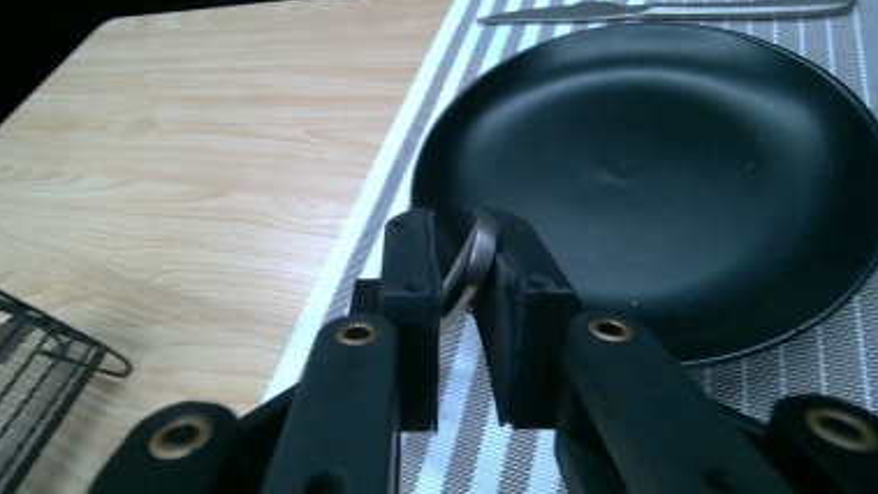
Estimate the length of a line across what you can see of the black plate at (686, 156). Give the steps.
Real size ≈ 20.4 cm
Opposite edges: (499, 67), (862, 281)
Size in pixels = √((862 − 499)² + (281 − 67)²) = 421 px
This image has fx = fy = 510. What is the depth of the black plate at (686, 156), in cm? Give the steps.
Depth = focal length × real size / size in pixels = 510 × 20.4 / 421 = 24.7 cm
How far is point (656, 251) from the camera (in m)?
0.233
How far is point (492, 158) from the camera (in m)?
0.293
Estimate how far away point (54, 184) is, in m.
0.447
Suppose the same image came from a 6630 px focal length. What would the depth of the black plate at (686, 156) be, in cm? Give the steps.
Depth = focal length × real size / size in pixels = 6630 × 20.4 / 421 = 321.3 cm
